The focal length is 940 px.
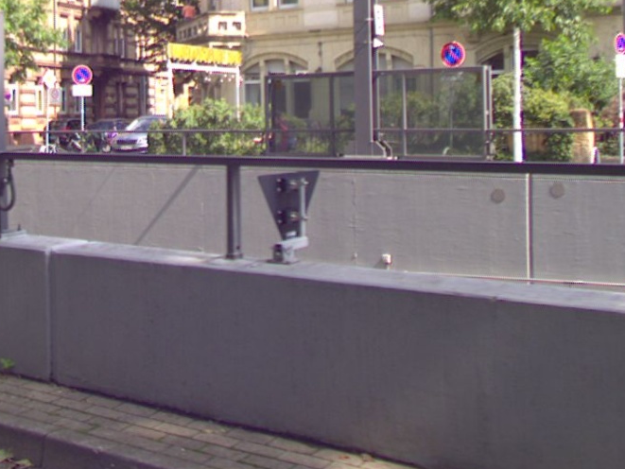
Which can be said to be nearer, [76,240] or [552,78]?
[76,240]

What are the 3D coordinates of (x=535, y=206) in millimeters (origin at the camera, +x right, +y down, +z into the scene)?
(2457, -339, 11472)

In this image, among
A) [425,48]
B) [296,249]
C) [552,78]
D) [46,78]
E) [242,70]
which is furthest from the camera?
[46,78]

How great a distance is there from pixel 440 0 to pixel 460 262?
34.8 feet

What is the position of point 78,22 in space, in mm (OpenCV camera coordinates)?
(-14612, -12850, 57149)

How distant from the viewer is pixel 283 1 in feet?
114

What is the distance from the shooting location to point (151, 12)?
54.9 m

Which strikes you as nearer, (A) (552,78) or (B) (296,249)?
(B) (296,249)

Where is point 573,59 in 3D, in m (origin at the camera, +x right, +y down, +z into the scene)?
(7.12, -4.82, 27.86)

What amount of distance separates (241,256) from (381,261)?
6.66 feet

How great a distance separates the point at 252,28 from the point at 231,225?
73.7 ft

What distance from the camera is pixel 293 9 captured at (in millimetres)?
34043

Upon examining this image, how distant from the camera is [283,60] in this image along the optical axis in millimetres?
34275

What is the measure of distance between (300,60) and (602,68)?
10.3 meters

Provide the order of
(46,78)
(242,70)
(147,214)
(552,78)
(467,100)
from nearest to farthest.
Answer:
(467,100), (147,214), (552,78), (242,70), (46,78)

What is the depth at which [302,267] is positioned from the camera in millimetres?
12929

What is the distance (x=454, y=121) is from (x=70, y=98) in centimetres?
1910

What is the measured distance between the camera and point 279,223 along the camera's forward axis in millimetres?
13052

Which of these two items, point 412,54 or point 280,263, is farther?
point 412,54

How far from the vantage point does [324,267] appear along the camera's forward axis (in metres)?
12.8

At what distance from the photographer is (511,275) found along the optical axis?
11737 mm

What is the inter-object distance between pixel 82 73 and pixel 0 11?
81.6ft

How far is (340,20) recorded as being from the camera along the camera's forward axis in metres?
33.0
